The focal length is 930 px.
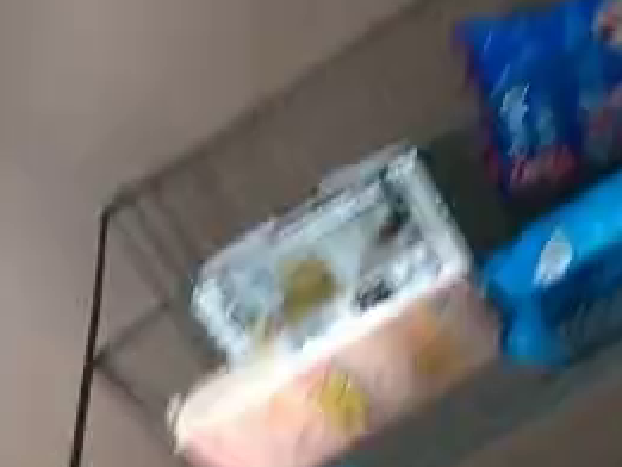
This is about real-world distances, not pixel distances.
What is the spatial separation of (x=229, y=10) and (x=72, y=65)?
10.6cm

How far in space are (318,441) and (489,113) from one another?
22.6cm

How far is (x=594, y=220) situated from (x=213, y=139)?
0.266 m

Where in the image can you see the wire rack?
[96,349]

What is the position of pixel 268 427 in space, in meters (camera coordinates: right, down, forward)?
(-0.020, 0.091, 0.429)

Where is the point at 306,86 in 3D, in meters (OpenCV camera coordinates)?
(-0.004, -0.091, 0.591)

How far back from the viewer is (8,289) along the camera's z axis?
61.4 cm

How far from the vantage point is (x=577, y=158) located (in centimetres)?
56.0

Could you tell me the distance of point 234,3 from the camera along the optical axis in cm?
58.1

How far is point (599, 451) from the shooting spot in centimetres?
63.9

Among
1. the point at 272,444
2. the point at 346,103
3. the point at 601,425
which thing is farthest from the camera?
the point at 601,425

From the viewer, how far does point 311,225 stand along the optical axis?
56.3 cm

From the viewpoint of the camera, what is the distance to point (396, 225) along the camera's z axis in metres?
0.546

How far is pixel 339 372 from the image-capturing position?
42.3cm

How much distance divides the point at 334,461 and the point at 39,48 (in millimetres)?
322

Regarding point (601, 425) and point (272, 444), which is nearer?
point (272, 444)

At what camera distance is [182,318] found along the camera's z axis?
23.84 inches
